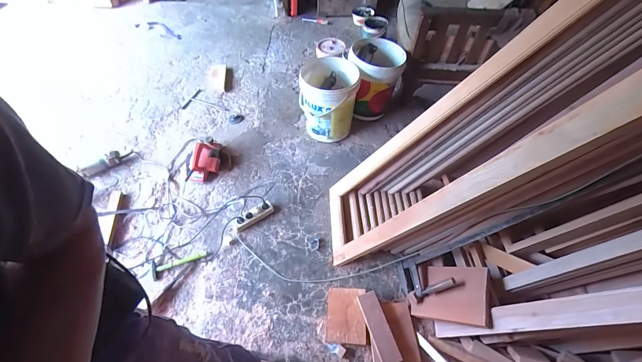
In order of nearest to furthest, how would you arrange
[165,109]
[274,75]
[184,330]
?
[184,330], [165,109], [274,75]

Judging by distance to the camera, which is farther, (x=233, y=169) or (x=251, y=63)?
(x=251, y=63)

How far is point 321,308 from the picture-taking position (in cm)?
118.1

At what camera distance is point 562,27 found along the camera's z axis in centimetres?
75.4

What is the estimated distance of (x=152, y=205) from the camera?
1.49 meters

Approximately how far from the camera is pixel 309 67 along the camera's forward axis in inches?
63.90

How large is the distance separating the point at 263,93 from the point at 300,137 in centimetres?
45.9

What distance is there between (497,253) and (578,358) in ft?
1.27

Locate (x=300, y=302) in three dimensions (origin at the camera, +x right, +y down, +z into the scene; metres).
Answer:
(-0.084, 0.497, 1.196)

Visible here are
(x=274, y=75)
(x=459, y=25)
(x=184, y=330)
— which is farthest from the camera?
(x=274, y=75)

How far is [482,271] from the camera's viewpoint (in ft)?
3.44

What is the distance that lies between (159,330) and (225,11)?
2628 millimetres

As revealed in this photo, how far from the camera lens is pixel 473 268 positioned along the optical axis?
1.09 meters

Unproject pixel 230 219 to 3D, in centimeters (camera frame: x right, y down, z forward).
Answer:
(-43.6, 18.5, 140.3)

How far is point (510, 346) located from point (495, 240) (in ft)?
1.24

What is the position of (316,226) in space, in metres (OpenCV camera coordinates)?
(-0.022, 0.217, 1.392)

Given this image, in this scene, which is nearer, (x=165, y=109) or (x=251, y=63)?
(x=165, y=109)

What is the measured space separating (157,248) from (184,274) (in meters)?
0.19

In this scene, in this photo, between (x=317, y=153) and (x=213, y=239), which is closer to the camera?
(x=213, y=239)

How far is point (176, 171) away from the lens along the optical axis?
1550 mm

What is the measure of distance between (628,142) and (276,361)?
1.26 metres

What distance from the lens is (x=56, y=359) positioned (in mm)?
248

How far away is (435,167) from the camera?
4.194ft
